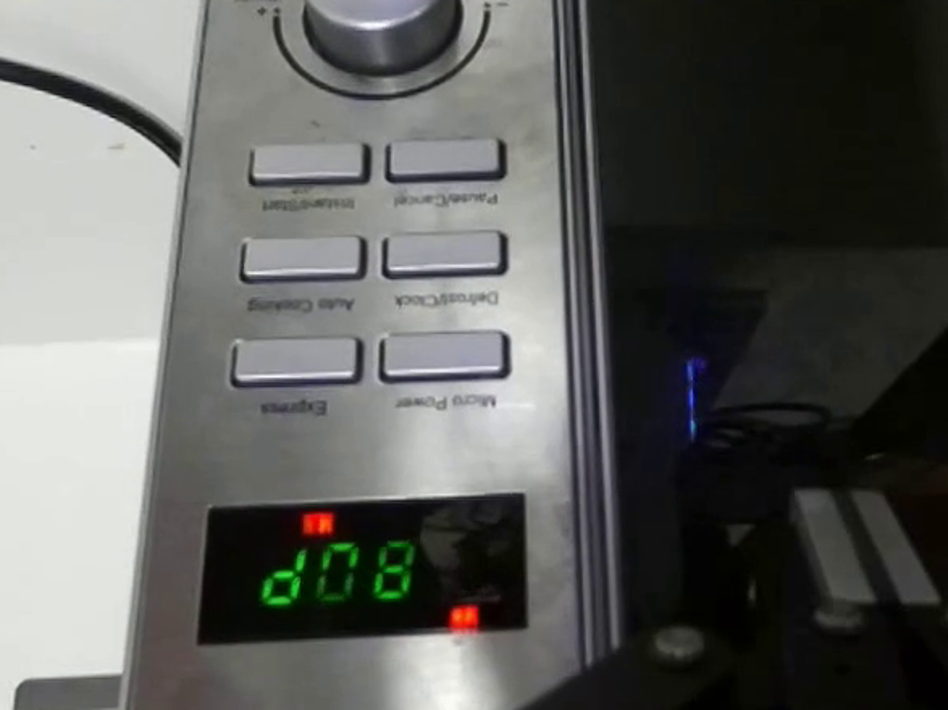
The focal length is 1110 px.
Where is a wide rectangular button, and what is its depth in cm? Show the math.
Position in the image: (420, 255)
Endpoints: (384, 256), (503, 252)
Apparent size = √((503 − 384)² + (256 − 252)²) = 119 px
Physical size ≈ 2.3 cm
Depth = focal length × physical size / apparent size = 1110 × 2.3 / 119 = 21.5 cm
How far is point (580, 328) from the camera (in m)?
0.208
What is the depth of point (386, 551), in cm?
19.0
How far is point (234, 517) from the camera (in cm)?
19.1
